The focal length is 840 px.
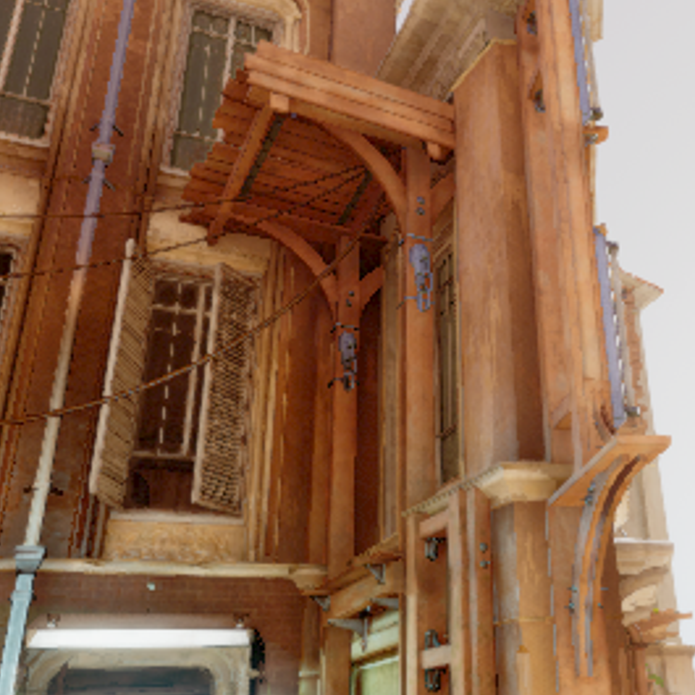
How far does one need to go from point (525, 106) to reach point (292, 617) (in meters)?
4.93

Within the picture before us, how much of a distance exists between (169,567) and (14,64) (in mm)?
5917

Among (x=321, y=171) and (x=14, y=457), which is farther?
(x=321, y=171)

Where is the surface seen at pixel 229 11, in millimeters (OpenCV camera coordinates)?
(-1359, -4223, 11286)

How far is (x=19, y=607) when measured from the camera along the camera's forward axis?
735cm

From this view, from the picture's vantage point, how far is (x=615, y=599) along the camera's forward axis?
499 cm

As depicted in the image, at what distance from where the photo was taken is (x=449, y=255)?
8837mm

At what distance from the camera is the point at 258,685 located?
7.69m

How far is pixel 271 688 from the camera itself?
756cm

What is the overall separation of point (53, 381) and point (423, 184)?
3.71 m

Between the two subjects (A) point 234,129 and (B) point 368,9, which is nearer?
(A) point 234,129

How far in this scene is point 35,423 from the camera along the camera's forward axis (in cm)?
820

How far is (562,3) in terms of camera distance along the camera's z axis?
618cm

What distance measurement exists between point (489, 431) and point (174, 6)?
7.32 m

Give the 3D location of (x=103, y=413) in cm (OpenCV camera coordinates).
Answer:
(-207, 60, 815)

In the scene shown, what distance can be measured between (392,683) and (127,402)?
3.70m

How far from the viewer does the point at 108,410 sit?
8175 mm

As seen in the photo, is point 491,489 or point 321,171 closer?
point 491,489

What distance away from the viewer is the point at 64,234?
9030 millimetres

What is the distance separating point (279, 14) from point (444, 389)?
579cm

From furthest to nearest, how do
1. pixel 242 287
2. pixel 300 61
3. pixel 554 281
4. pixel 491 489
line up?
pixel 242 287, pixel 300 61, pixel 554 281, pixel 491 489

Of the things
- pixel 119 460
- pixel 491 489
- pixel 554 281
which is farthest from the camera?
pixel 119 460

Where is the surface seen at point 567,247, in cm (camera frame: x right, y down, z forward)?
(145, -65, 533)
